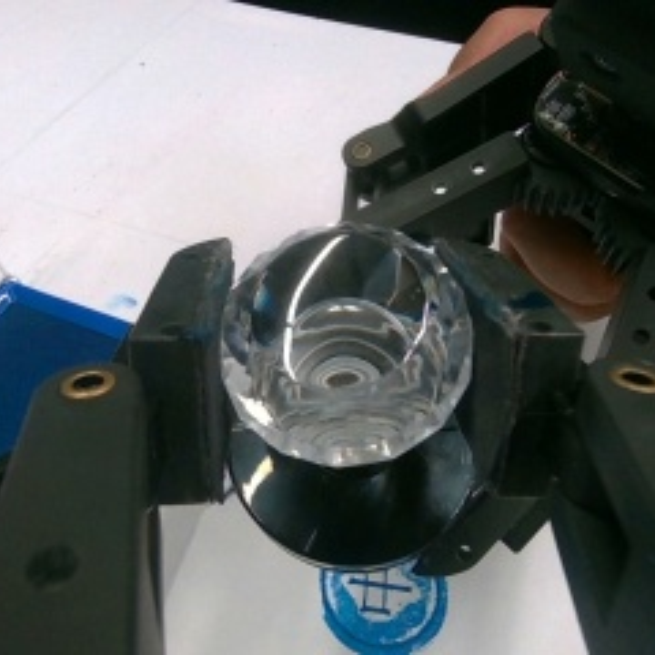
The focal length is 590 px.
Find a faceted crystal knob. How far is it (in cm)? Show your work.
Pixel: (345, 315)
Opposite edges: (346, 225), (346, 465)
Apparent span = 465 - 225 = 240 px
Actual span ≈ 3.5 cm
Depth = focal length × actual span / apparent span = 590 × 3.5 / 240 = 8.6 cm
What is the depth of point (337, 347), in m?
0.086
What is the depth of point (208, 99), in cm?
38.8
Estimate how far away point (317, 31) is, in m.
0.460
